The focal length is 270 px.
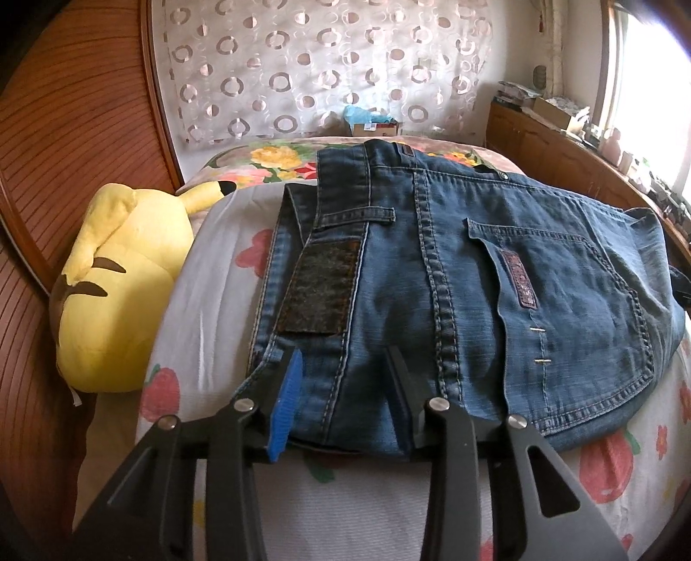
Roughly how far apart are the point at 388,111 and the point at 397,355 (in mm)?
1942

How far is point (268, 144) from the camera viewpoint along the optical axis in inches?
40.58

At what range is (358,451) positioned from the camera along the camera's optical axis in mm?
93

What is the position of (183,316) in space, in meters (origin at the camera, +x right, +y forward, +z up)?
(-0.103, 0.148, -0.020)

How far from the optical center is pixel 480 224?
0.174 meters

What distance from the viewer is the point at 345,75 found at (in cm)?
133.5

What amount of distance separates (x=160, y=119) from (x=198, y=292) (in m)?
0.952

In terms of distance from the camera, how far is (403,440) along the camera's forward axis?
0.237 ft

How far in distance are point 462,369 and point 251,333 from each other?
0.111 meters

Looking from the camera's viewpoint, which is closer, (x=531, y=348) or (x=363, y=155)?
(x=531, y=348)

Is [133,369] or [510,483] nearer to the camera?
[510,483]

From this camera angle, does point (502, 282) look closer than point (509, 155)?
Yes

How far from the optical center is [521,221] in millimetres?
175

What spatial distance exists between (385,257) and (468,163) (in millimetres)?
1103

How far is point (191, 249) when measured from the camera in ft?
0.625

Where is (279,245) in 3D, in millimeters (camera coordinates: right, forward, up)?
(-45, 184, 29)

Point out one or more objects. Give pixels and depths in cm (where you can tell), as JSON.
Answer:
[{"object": "back pocket", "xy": [569, 311], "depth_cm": 12.6}, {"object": "yellow plush toy", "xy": [116, 294], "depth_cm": 25.2}, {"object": "wooden wardrobe", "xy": [64, 129]}, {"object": "blue jeans", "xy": [475, 258], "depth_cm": 15.5}, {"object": "patterned curtain", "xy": [324, 64], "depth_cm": 125.8}]

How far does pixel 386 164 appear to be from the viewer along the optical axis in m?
0.194
